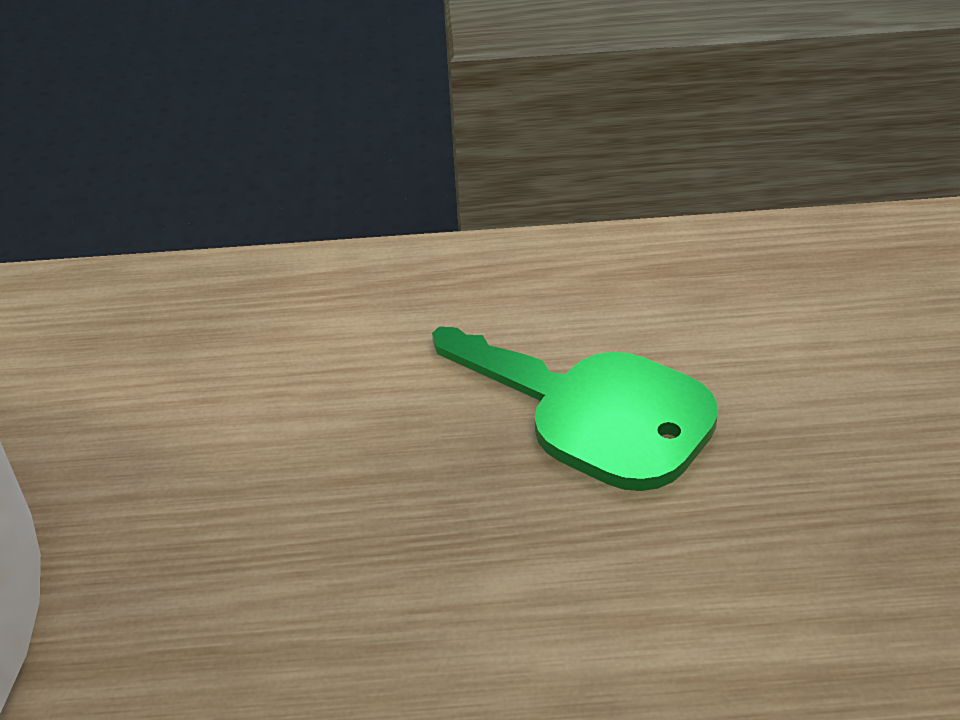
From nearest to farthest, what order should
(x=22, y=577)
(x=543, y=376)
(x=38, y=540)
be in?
(x=22, y=577) → (x=38, y=540) → (x=543, y=376)

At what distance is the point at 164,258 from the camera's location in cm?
25.2

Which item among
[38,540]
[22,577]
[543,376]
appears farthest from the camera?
[543,376]

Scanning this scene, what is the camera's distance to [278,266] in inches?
9.79

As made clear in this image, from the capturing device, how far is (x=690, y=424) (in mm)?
205

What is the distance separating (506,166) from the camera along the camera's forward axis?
1.207 m

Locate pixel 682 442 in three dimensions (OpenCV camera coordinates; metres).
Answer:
(0.034, 0.014, 0.202)

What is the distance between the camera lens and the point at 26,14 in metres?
2.428

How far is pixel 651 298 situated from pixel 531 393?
3.7cm

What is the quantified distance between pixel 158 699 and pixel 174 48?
89.47 inches

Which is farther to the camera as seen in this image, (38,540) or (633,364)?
(633,364)

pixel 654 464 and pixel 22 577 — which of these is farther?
pixel 654 464

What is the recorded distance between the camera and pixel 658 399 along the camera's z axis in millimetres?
210

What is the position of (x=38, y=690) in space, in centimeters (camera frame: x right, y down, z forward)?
(-6.3, 4.7, 17.4)

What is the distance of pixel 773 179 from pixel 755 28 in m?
0.163

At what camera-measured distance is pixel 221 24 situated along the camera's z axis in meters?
2.357

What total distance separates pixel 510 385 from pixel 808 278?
6.6 centimetres

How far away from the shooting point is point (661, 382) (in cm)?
21.3

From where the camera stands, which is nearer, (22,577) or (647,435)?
(22,577)

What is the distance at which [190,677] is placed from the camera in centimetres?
17.5

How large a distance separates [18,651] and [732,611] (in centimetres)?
10.3

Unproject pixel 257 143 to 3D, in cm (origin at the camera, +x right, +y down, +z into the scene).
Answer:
(-37.0, -36.0, 201.4)
